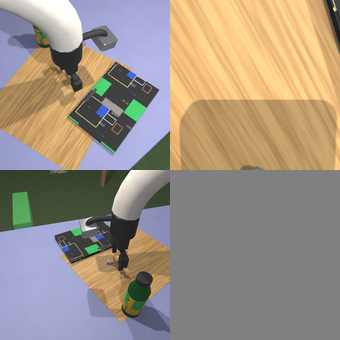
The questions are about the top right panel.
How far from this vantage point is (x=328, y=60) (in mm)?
120

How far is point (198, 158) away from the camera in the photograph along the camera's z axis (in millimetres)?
130

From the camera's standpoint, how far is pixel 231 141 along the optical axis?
128mm

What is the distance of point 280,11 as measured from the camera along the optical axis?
4.64 inches

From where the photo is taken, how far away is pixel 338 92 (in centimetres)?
12.1

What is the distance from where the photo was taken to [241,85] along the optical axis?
0.406ft
